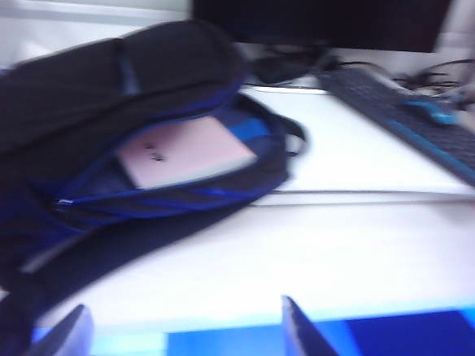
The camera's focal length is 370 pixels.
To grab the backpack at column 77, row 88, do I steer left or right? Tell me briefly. I'm going with left.
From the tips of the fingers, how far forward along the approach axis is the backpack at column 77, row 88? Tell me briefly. 358mm.
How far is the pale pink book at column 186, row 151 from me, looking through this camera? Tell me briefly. It's about 478mm away.
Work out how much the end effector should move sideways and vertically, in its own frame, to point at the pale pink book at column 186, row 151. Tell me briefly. Move the gripper 40mm left and 140mm down.
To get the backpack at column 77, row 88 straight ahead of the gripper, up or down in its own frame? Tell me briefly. You'd move down.
